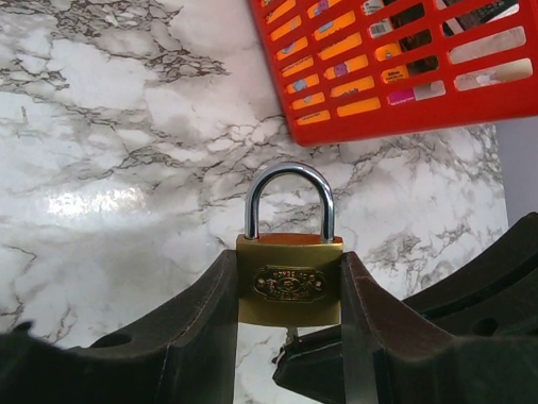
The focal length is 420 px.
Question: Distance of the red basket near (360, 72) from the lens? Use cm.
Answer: 28.7 centimetres

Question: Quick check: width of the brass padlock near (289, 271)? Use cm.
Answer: 3.6 centimetres

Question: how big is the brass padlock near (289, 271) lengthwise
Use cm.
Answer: 5.8 centimetres

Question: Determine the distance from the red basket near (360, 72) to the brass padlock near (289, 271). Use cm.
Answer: 19.0 centimetres

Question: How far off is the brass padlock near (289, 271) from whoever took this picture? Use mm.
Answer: 141 millimetres

